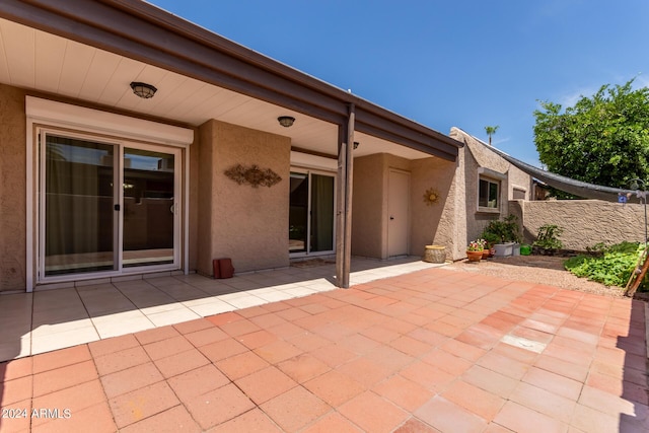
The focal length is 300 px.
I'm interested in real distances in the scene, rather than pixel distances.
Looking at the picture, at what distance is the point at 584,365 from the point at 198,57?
462 centimetres

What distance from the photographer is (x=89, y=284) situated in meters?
4.47

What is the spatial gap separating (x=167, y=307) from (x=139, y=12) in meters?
3.10

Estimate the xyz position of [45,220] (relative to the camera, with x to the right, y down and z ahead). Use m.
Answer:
(-4.00, 0.06, 4.23)

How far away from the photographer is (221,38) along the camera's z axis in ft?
10.5

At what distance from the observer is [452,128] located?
7676 mm

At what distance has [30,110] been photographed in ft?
12.6

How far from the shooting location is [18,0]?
7.23 feet

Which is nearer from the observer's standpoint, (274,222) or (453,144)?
(274,222)

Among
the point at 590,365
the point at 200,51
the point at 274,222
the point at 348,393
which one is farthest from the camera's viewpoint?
the point at 274,222

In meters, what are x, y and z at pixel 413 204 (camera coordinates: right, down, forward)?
(2.48, -0.34, 8.25)

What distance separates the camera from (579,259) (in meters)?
7.34

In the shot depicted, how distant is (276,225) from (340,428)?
4.62 meters

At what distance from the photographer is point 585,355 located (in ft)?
8.75

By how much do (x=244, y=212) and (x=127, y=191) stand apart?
6.30 feet

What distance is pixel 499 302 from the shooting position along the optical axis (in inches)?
165

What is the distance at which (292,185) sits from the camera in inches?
285

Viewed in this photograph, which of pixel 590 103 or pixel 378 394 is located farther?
pixel 590 103

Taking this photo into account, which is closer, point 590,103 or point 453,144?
point 453,144

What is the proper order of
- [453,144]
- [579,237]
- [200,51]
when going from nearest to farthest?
[200,51]
[453,144]
[579,237]

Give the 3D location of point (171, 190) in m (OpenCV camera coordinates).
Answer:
(-2.79, -0.48, 5.40)

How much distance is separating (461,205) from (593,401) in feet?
19.8

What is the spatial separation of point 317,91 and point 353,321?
320 cm
